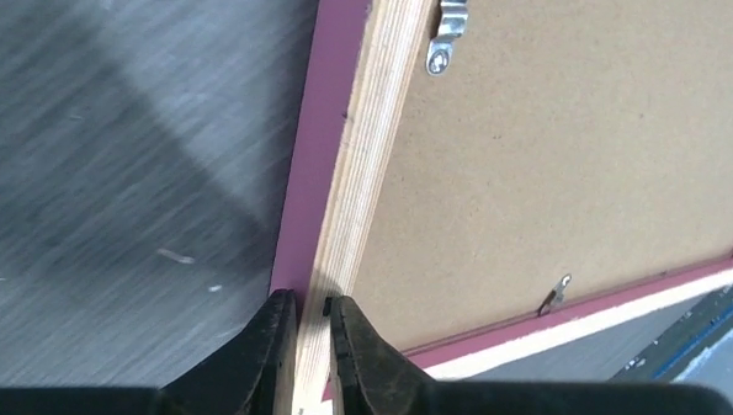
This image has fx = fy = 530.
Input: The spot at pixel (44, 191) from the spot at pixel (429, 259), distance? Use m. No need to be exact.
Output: About 0.13 metres
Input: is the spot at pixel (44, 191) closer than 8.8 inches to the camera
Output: Yep
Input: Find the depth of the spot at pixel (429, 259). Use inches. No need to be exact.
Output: About 8 inches
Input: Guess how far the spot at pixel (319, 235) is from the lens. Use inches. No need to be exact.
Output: About 5 inches
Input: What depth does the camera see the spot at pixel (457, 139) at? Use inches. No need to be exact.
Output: About 7 inches
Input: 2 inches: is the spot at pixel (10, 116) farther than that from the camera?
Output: Yep
